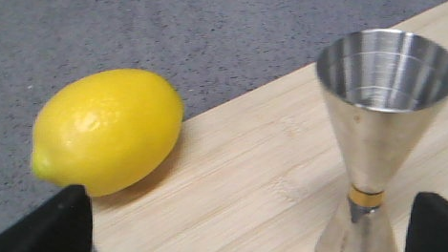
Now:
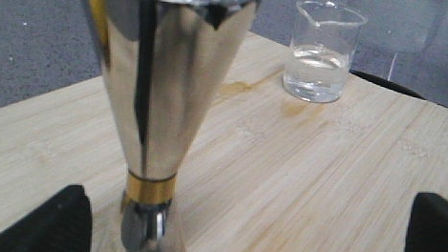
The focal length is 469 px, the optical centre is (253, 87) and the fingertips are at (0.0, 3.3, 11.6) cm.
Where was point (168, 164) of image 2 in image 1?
[378, 186]
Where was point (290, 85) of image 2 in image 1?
out of view
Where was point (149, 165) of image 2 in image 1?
[364, 185]
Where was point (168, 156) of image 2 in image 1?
[378, 182]
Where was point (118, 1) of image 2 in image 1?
[342, 107]
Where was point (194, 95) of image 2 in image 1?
[395, 154]
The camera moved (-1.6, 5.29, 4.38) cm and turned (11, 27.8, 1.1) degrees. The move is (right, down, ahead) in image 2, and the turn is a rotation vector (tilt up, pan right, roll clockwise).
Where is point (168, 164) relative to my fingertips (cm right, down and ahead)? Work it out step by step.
Match in image 1: (378, 186)
Lens distortion: small
Without the rotation = (378, 186) rotated by (-11, -27.8, -1.1) degrees = (149, 285)
Parallax in y = 285 - 164 = 121 px
Pixels from centre = 285 - 87 = 198 px
Depth = (focal length * move down - pixels from centre * move ahead) / parallax = (469 * 5.29 - 198 * 4.38) / 121 = (2481.01 - 867.24) / 121 = 1613.77 / 121 = 13.3 cm
Right of the camera = (x - centre x) * depth / focal length = (168 - 253) * 13.3 / 469 = -2.4 cm
Down from the camera = (y - centre y) * depth / focal length = (164 - 87) * 13.3 / 469 = 2.2 cm
From the fingertips = (right, down, depth) - fingertips = (-2.4, 2.2, 13.3) - (0.0, 3.3, 11.6) = (-2.4, -1.1, 1.7) cm
Between the fingers? no
